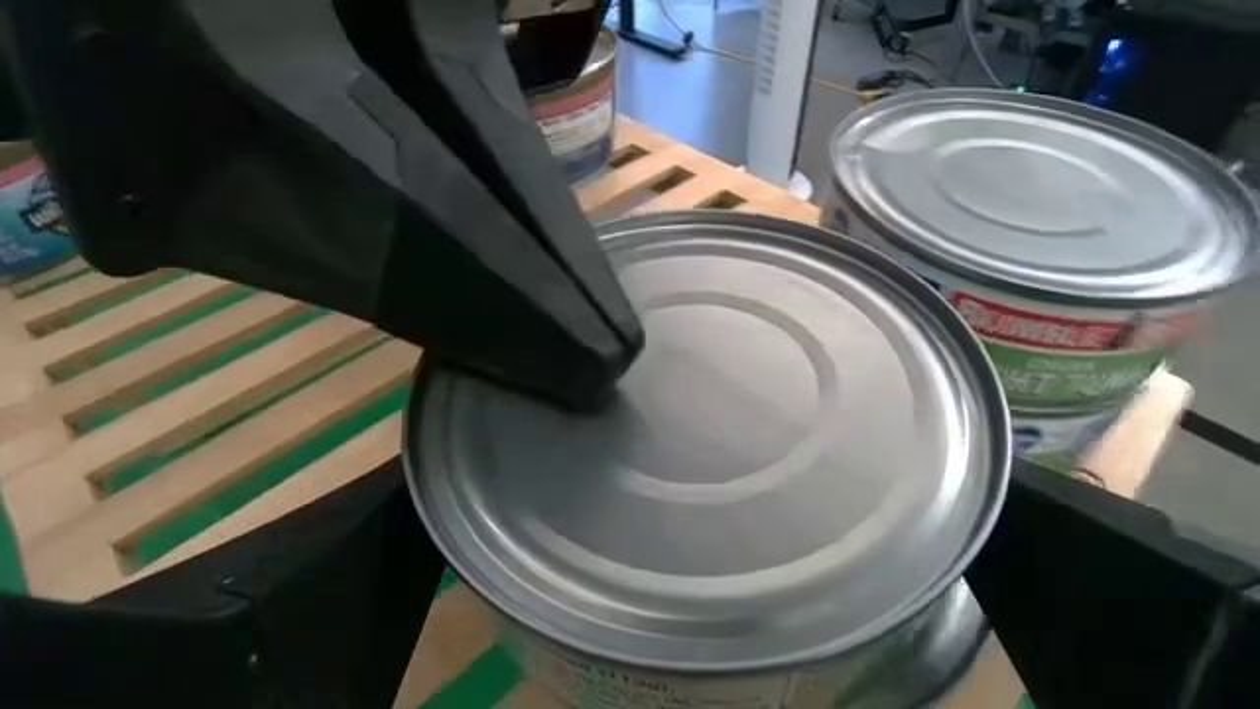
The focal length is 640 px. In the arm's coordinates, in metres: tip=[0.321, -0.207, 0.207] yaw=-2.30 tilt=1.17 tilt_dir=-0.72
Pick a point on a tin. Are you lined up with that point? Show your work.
Tin: pixel (715, 540)
Spot straight below the gripper: (699, 466)
Error right in the image ≈ 0.000 m
Error up in the image ≈ -0.025 m
Image right, in the arm's axes = (cos(yaw), sin(yaw)) = (cos(-2.30), sin(-2.30)) = (-0.666, -0.746)
Image up, in the arm's axes = (-sin(yaw), cos(yaw)) = (0.746, -0.666)
Move = error right * image right + error up * image up = 0.000 * (-0.666, -0.746) + (-0.025) * (0.746, -0.666) = (-0.019, 0.017) m
Target = tip + move = (0.321, -0.207) + (-0.019, 0.017) = (0.302, -0.190) m
Length of the move = sqrt((-0.019)^2 + 0.017^2) = 0.025 m
Lined up (within 0.02 m)? 0.025 >= 0.02, so no
